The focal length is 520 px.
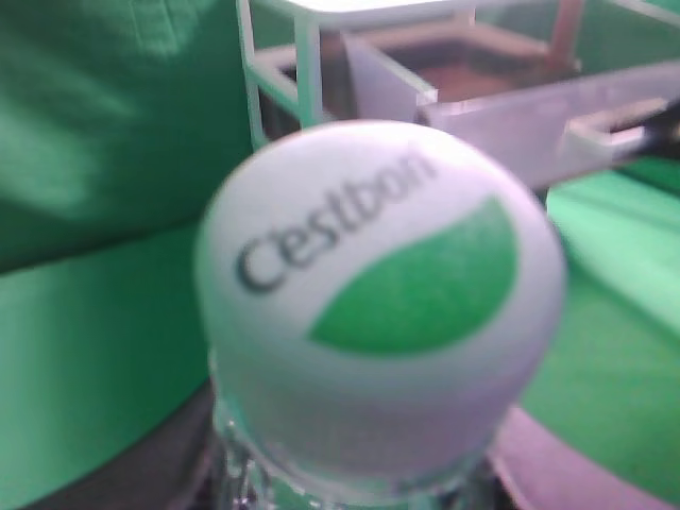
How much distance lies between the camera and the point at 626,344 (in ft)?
1.715

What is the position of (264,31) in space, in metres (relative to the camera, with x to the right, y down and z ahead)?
(-0.089, -0.241, 0.615)

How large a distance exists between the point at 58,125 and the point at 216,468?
2.029 ft

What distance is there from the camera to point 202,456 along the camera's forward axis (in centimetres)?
7.3

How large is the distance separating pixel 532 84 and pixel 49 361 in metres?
0.576

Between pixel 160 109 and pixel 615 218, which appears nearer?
pixel 160 109

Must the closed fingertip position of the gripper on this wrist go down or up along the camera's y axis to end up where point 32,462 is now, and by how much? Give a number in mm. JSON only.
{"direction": "down", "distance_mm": 151}

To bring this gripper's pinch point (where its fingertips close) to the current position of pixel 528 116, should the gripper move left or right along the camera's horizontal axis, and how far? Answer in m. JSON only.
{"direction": "right", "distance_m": 0.124}

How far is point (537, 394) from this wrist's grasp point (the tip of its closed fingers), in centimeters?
40.9

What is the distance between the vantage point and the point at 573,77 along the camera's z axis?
0.594 metres

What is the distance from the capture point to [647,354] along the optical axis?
20.14 inches

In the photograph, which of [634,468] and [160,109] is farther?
[160,109]

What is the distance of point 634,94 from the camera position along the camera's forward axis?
0.387 metres

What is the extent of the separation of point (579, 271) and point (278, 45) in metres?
0.443

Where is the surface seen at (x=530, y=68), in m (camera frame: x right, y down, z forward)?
(0.205, -0.182, 0.567)

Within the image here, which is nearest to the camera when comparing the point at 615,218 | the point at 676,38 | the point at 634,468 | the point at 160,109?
the point at 634,468

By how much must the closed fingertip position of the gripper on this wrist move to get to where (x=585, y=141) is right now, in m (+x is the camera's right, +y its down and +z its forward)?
(0.171, -0.099, 0.251)

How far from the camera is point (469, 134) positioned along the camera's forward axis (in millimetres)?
340

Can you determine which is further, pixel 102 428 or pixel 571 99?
pixel 102 428

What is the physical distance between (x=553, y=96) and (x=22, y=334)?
1.800 ft

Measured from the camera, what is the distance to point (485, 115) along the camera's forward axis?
0.338m

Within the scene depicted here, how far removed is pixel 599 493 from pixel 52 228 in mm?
682

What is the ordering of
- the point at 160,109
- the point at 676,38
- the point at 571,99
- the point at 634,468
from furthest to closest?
1. the point at 160,109
2. the point at 676,38
3. the point at 634,468
4. the point at 571,99

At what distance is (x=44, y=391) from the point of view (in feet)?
1.596

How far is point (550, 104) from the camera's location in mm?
358

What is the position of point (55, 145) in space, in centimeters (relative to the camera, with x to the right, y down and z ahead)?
(-32.2, -10.5, 59.7)

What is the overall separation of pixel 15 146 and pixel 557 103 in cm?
54.7
